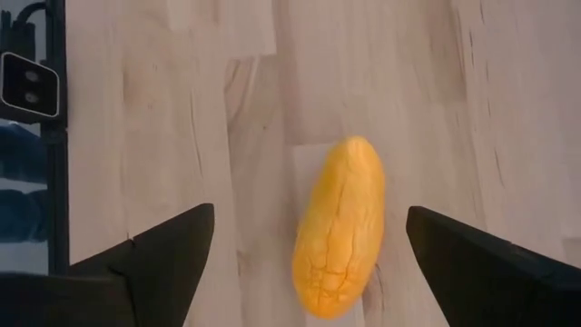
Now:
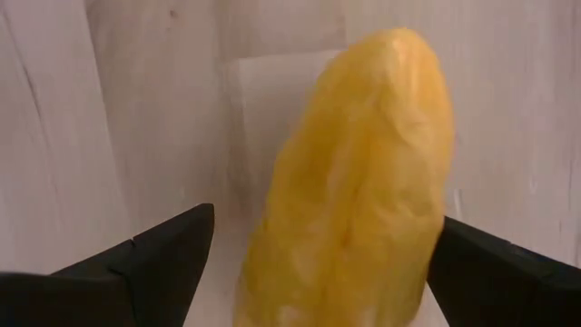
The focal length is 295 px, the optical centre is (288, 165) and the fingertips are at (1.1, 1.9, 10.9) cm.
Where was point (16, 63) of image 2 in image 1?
[194, 147]
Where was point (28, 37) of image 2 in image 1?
[201, 136]
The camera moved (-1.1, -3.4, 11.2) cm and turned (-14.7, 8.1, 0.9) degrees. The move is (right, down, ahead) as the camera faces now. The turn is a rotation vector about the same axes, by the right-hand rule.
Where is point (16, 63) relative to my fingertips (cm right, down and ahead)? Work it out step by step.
Same point in image 1: (194, 147)
Lens distortion: small
Without the rotation = (194, 147) rotated by (14.7, -8.1, -0.9) degrees = (138, 66)
Shift in x = 138 - 16 = 122 px
Pixels from centre = 138 - 288 = -150 px
Depth = (focal length · move right - pixels from centre · move ahead) / shift = (295 · (-1.1) - (-150) · 11.2) / 122 = (-324.5 - (-1680)) / 122 = 1355.5 / 122 = 11.1 cm
Right of the camera = (x - centre x) · depth / focal length = (16 - 288) · 11.1 / 295 = -10.2 cm
Down from the camera = (y - centre y) · depth / focal length = (63 - 165) · 11.1 / 295 = -3.8 cm
Offset = (right, down, depth) - fingertips = (-10.2, -3.8, 11.1) - (1.1, 1.9, 10.9) = (-11.3, -5.7, 0.2) cm
Would the fingertips close on that exact spot? no
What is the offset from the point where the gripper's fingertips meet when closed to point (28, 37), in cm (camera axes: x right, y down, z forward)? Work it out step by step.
Same point in image 1: (201, 136)
Lens distortion: small
Without the rotation = (201, 136) rotated by (14.7, -8.1, -0.9) degrees = (145, 54)
Shift in x = 145 - 28 = 117 px
Pixels from centre = 145 - 288 = -143 px
Depth = (focal length · move right - pixels from centre · move ahead) / shift = (295 · (-1.1) - (-143) · 11.2) / 117 = (-324.5 - (-1601.6)) / 117 = 1277.1 / 117 = 10.9 cm
Right of the camera = (x - centre x) · depth / focal length = (28 - 288) · 10.9 / 295 = -9.6 cm
Down from the camera = (y - centre y) · depth / focal length = (37 - 165) · 10.9 / 295 = -4.7 cm
Offset = (right, down, depth) - fingertips = (-9.6, -4.7, 10.9) - (1.1, 1.9, 10.9) = (-10.7, -6.6, 0.0) cm
Would the fingertips close on that exact spot? no
